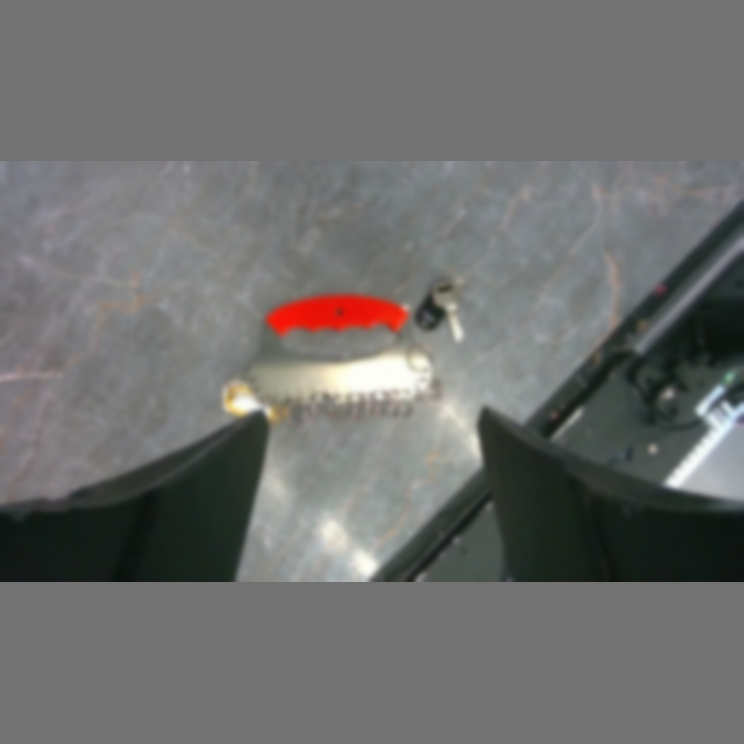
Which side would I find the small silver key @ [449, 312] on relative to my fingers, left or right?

right

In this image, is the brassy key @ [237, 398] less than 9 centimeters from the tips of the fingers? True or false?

false

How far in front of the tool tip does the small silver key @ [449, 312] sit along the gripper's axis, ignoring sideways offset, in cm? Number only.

17.1

